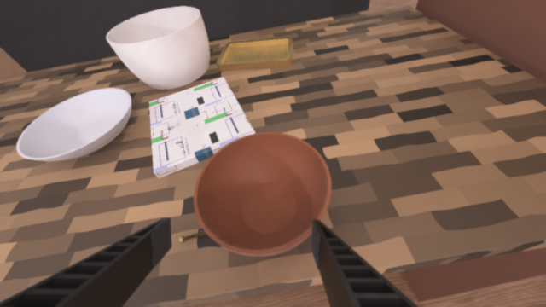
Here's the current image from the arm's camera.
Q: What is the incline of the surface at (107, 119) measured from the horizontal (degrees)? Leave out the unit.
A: 2
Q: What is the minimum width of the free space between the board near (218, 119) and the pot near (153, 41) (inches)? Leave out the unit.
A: 1.2
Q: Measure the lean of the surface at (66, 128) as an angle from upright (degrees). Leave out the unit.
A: 55
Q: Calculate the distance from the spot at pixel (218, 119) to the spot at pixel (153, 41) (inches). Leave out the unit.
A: 6.1
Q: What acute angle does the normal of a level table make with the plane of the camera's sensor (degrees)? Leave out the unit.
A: 50
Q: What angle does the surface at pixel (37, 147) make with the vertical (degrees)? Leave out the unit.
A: 41
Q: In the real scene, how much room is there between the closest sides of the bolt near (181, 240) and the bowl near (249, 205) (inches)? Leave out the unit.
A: 0.9
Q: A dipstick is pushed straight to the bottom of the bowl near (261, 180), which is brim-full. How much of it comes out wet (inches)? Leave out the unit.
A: 1.8
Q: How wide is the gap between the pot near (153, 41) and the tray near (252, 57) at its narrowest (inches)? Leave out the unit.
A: 0.6
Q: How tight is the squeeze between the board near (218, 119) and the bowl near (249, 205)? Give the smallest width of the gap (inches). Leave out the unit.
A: 1.9
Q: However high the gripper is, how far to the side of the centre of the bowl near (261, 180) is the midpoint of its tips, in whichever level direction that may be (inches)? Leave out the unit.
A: 2.1
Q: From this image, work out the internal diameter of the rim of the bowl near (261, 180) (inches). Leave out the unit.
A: 4.2
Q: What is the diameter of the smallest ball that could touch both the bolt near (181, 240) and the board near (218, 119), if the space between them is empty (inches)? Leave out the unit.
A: 3.4
